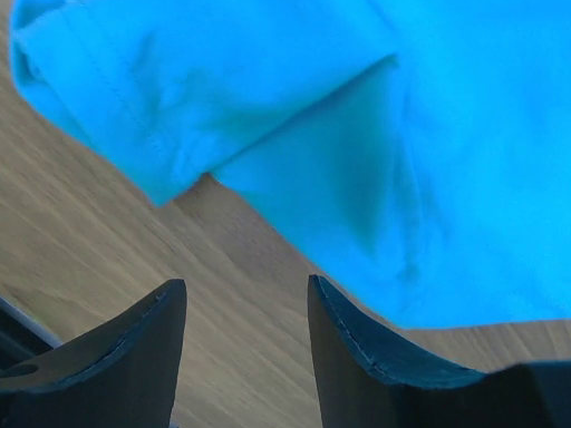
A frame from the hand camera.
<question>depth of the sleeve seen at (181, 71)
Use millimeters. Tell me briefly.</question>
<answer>About 127 mm.</answer>
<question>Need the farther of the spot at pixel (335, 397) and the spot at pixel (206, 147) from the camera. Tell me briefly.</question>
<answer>I'd go with the spot at pixel (206, 147).</answer>
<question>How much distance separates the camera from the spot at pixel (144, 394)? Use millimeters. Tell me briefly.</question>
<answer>About 93 mm.</answer>
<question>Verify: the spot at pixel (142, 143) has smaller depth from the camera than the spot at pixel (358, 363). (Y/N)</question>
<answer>N</answer>
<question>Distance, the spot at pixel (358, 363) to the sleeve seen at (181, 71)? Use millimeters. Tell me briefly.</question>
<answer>95 mm or so.</answer>
